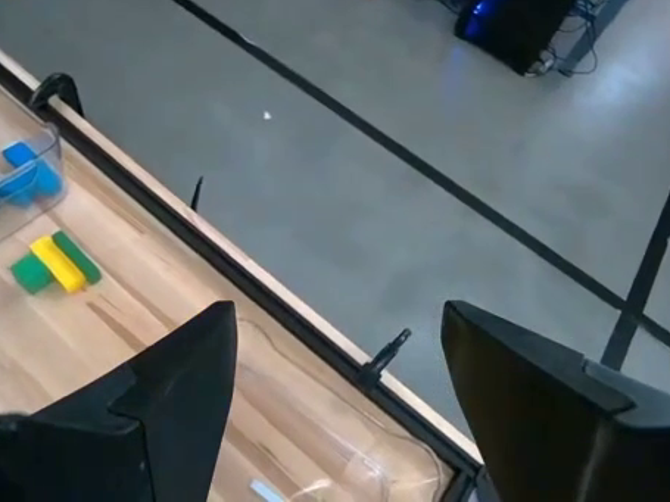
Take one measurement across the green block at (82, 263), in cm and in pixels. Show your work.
Actual size ≈ 7.8 cm
Opposite edges: (57, 233), (97, 280)
Size in the image = sqrt((97 - 57)^2 + (280 - 233)^2) = 62 px
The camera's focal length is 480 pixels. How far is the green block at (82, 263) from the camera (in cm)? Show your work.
Depth = focal length * actual size / size in the image = 480 * 7.8 / 62 = 60.4 cm
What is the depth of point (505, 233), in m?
1.96
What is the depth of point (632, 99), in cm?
267.1
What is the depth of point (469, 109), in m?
2.38
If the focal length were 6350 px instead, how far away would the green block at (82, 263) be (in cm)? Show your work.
Depth = focal length * actual size / size in the image = 6350 * 7.8 / 62 = 798.9 cm
